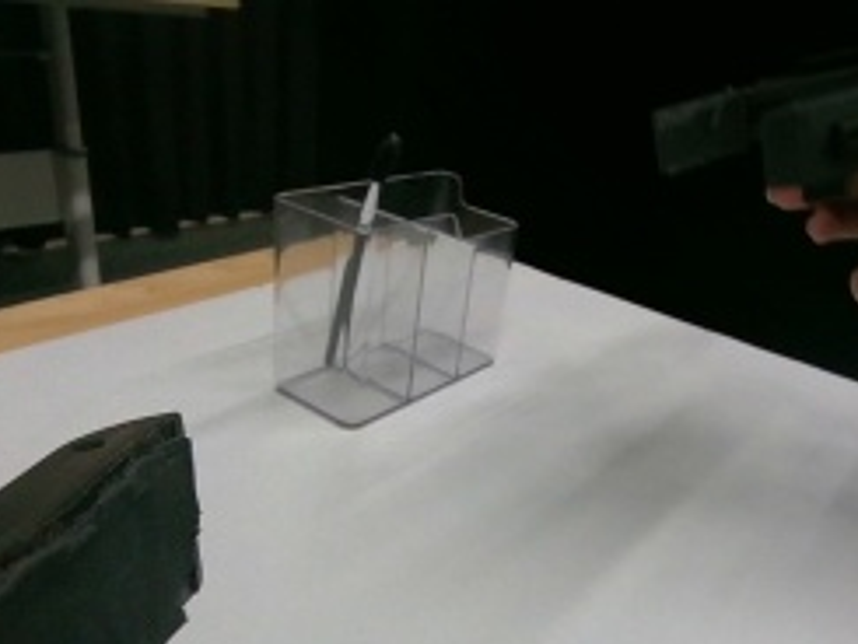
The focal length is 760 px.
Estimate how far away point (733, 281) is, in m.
1.052
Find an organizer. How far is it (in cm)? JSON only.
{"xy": [390, 292], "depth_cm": 36.0}
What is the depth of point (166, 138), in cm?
227.2
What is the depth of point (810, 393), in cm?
49.8
